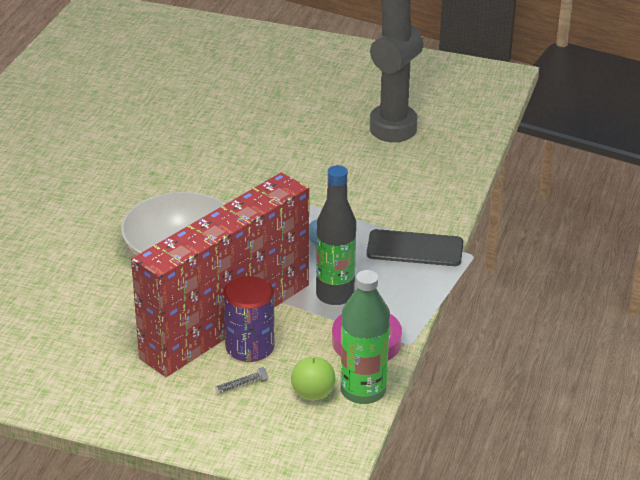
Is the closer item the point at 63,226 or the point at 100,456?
the point at 100,456

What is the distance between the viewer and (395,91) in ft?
8.914

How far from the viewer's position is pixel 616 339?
3719mm

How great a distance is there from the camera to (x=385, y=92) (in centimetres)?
272.6

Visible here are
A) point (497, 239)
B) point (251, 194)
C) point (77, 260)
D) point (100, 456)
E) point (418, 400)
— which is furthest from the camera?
point (497, 239)

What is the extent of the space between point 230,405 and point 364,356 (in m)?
0.210

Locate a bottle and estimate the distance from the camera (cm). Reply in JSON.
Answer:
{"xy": [365, 342], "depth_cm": 214.8}

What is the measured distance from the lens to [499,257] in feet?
13.039

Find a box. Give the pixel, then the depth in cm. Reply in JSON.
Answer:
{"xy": [212, 261], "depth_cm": 221.9}

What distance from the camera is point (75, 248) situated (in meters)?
2.506

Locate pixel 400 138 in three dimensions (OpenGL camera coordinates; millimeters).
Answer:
(143, 181, -2756)

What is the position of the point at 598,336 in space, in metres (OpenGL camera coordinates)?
(0.671, -0.233, -3.728)

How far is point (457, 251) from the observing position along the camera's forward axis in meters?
2.493

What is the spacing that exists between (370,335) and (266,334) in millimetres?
193

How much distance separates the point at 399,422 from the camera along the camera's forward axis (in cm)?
348.2

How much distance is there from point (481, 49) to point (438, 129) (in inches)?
78.73

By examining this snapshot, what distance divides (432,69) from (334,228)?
2.479 ft

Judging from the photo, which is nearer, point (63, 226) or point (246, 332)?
point (246, 332)

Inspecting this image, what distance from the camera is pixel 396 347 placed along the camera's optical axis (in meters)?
2.293
